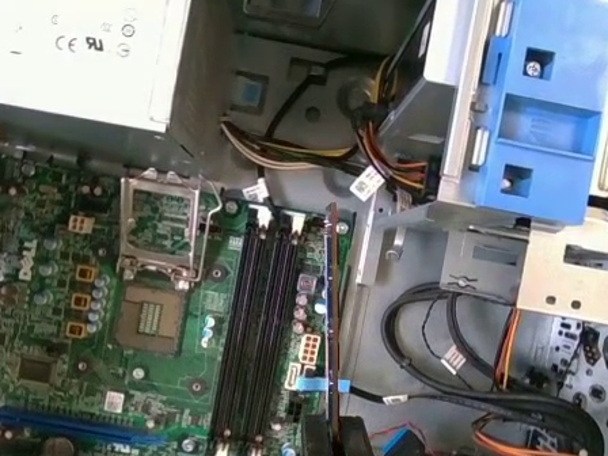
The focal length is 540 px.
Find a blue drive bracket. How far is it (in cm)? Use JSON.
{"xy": [547, 69], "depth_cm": 19.6}
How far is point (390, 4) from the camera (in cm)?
24.9
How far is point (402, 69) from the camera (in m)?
0.26
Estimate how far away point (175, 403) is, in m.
0.35
